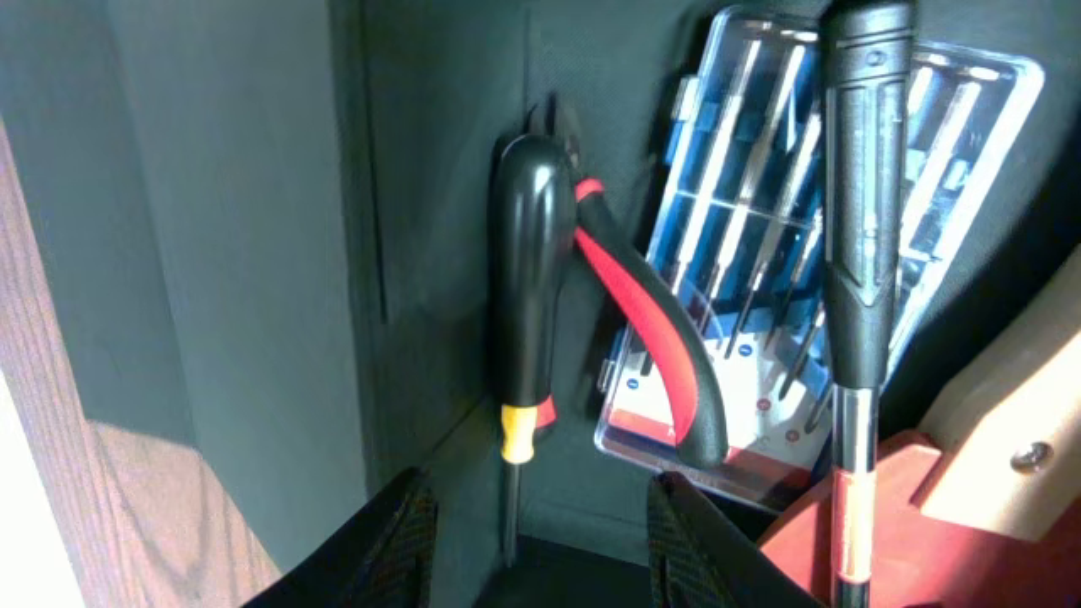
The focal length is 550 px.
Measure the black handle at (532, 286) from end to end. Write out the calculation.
Real size ≈ 7.8 cm
Endpoints: (532, 135), (532, 406)
Apparent size = 406 − 135 = 271 px
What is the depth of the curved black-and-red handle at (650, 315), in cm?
14.9
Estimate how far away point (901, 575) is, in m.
0.156
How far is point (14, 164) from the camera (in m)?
0.251
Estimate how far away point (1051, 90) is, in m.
0.128
